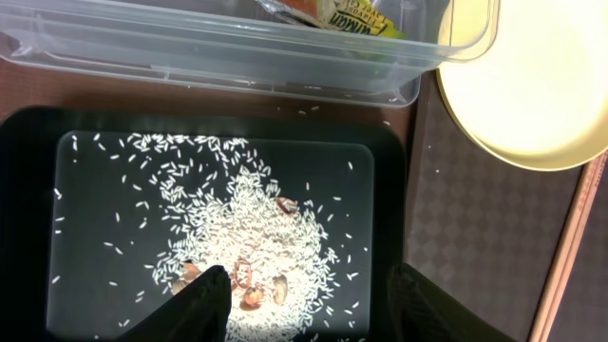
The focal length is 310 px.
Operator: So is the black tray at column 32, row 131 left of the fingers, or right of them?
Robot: left
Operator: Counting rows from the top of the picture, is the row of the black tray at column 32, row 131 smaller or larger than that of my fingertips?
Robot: smaller
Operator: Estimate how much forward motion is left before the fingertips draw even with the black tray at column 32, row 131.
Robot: 12.8 cm
